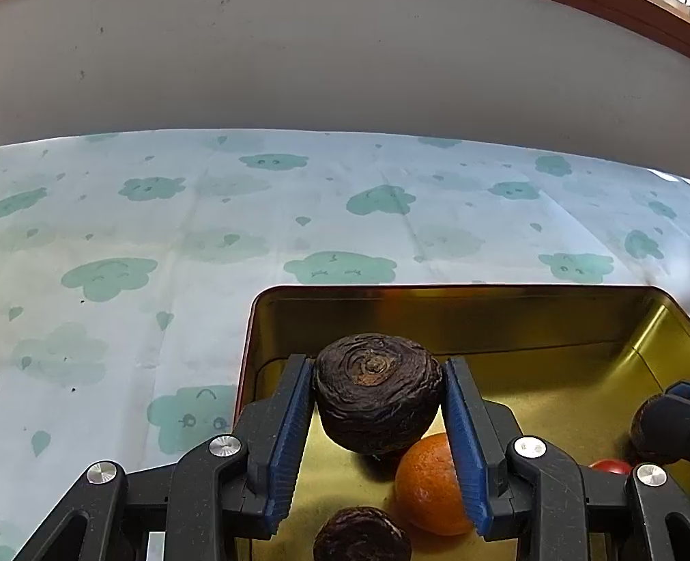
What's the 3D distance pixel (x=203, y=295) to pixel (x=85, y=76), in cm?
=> I get 50.2 cm.
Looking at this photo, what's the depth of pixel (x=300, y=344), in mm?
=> 201 mm, roughly.
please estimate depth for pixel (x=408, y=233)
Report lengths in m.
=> Its depth is about 0.318 m.
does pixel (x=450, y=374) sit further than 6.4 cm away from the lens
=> yes
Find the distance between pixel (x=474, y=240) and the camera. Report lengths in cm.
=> Roughly 31.9 cm.
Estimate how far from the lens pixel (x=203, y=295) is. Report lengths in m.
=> About 0.244 m from the camera.
